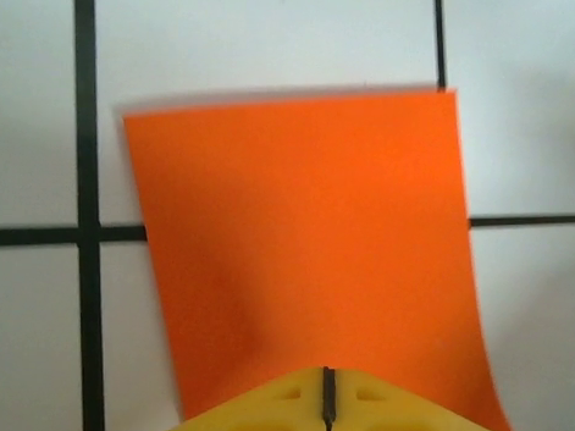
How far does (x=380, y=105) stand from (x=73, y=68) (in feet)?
0.251

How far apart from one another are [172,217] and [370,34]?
75mm

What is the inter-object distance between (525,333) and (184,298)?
119 millimetres

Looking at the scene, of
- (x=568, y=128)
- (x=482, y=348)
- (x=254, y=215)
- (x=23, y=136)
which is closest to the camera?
(x=23, y=136)

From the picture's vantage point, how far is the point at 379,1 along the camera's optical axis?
13.5 centimetres

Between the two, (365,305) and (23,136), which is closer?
(23,136)

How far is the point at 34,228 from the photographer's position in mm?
93

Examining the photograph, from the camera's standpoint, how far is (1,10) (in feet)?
0.302

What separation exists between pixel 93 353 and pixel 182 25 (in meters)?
0.071

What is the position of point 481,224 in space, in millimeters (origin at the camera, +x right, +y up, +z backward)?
(62, -3, -151)

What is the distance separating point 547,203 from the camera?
0.553 ft

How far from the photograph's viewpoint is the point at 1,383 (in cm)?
8.9

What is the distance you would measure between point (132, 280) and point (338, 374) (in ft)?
0.150

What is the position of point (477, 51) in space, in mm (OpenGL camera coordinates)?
(63, 54, -154)

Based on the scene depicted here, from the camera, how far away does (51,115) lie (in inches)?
3.73

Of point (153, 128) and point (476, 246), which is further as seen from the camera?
point (476, 246)

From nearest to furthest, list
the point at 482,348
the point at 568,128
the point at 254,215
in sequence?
the point at 254,215
the point at 482,348
the point at 568,128

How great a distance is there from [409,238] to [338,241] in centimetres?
2.5

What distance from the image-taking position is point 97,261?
97mm

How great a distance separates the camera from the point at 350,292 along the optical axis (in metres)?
0.126

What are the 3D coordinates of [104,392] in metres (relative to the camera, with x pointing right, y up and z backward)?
(-0.036, -0.035, -0.097)

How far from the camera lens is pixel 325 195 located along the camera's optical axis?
123mm

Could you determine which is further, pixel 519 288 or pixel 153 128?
pixel 519 288
